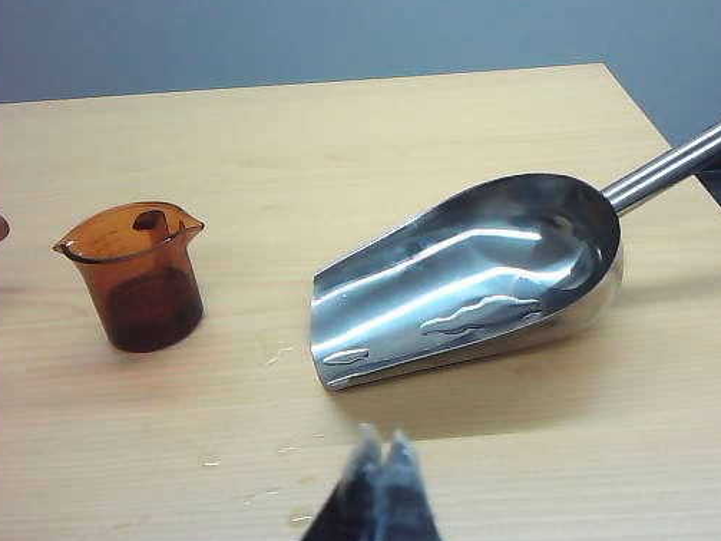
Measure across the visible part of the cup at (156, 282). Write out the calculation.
Real span ~ 8.1 cm
Edges: (112, 208), (188, 335)
Apparent span = sqrt((188 - 112)**2 + (335 - 208)**2) = 148 px
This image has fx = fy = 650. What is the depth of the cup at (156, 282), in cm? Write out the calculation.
Distance = focal length * real span / apparent span = 650 * 8.1 / 148 = 35.6 cm
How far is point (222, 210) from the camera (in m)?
0.48
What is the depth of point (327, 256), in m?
0.42
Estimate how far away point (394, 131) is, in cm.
58.5
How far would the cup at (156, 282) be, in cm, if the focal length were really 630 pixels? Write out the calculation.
Distance = focal length * real span / apparent span = 630 * 8.1 / 148 = 34.5 cm
